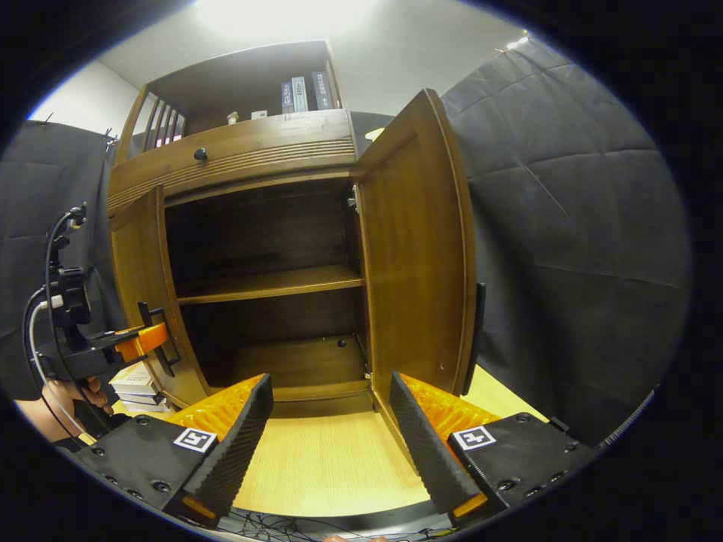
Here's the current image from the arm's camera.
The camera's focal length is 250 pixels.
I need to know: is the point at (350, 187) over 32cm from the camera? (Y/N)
Y

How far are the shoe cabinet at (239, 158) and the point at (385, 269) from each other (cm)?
33.4cm

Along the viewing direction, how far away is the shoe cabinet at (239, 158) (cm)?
34.7cm

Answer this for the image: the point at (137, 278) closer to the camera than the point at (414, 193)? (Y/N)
N

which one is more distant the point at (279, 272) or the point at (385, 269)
the point at (279, 272)

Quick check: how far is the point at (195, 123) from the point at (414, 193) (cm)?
93.6cm

